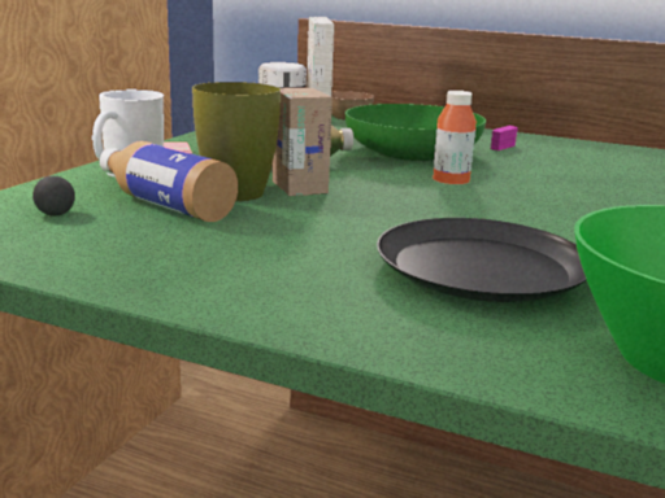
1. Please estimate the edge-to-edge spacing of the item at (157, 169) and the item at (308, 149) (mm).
93
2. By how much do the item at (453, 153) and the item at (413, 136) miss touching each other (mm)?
23
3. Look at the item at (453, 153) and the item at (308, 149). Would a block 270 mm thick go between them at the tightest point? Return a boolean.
False
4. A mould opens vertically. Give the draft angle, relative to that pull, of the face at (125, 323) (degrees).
0
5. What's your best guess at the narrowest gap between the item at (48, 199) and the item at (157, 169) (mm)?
55
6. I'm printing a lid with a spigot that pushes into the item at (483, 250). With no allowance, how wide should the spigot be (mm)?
192
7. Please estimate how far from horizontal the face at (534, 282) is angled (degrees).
0
